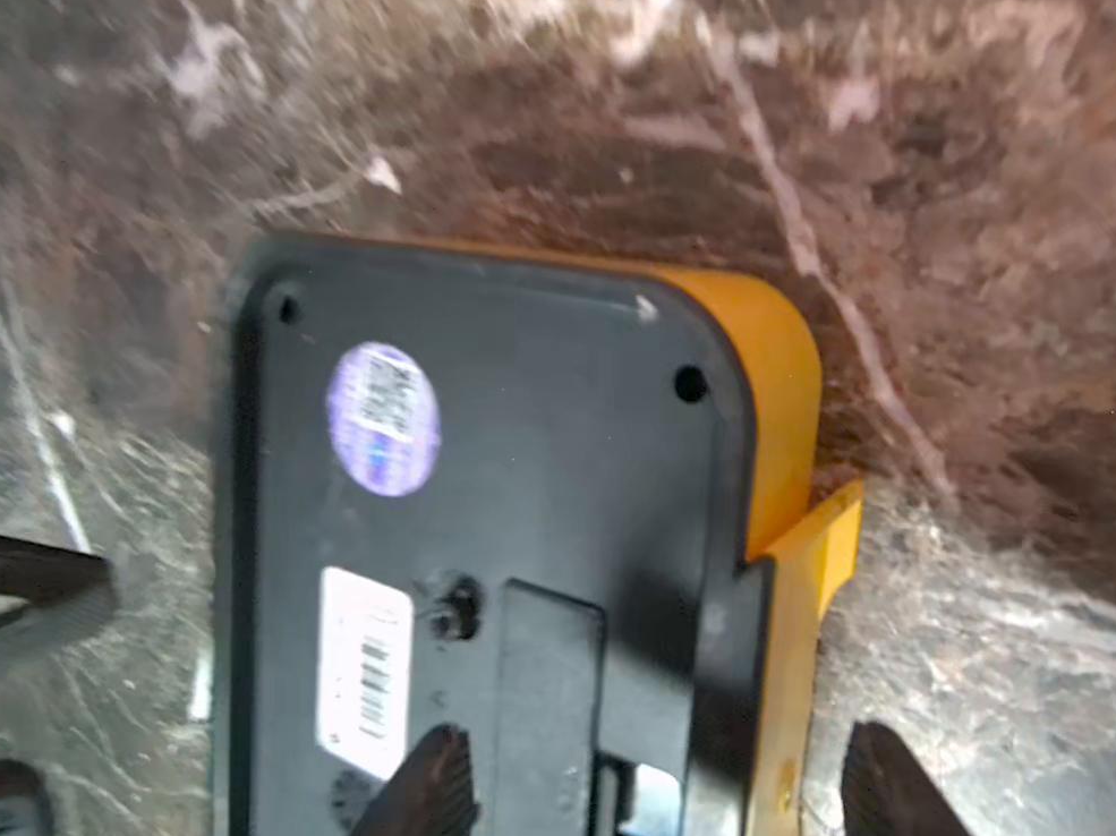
- longest side of the white barcode label seen at x=368, y=614: 3 centimeters
- the white barcode label seen at x=368, y=614 depth from viewpoint: 13 centimeters
